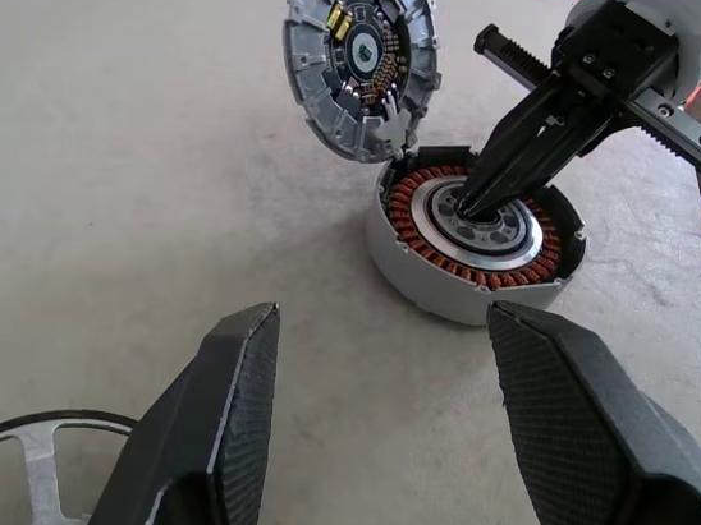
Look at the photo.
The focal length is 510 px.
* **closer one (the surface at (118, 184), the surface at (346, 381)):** the surface at (346, 381)
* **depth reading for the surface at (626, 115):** 20.6 cm
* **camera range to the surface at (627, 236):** 27.7 cm
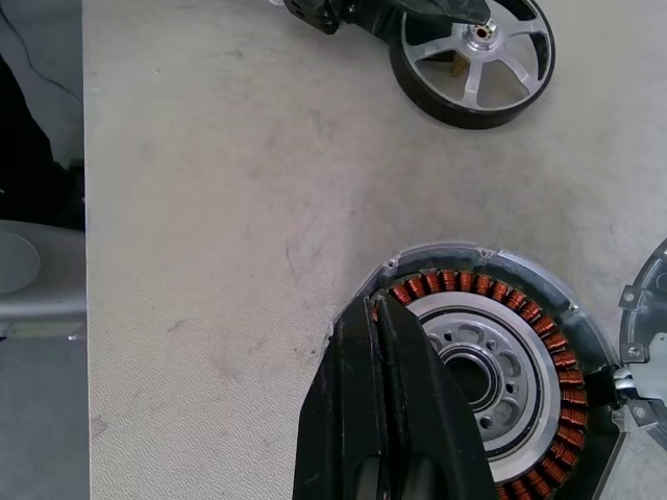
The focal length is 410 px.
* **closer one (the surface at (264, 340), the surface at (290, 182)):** the surface at (264, 340)
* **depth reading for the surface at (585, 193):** 18.6 cm
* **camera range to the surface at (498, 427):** 12.0 cm
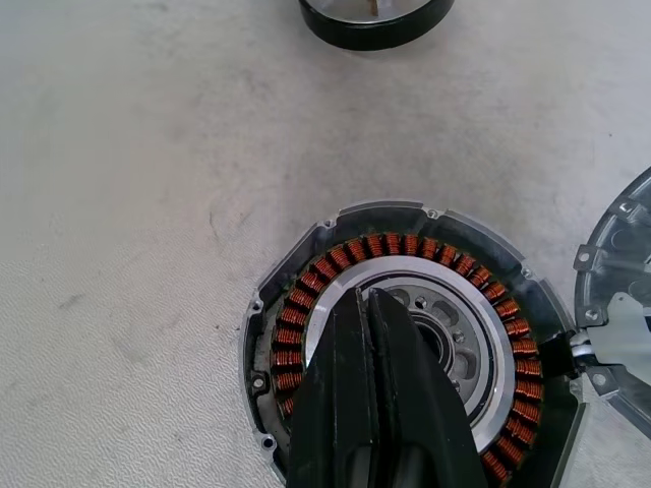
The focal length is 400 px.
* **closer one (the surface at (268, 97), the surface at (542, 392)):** the surface at (542, 392)
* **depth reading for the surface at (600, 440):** 12.3 cm
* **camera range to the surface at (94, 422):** 11.2 cm
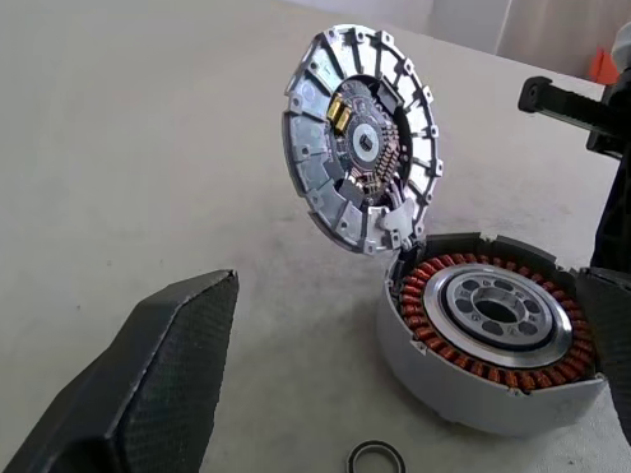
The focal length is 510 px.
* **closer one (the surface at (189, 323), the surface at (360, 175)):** the surface at (189, 323)
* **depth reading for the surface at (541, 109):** 17.6 cm
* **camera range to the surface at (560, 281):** 21.6 cm
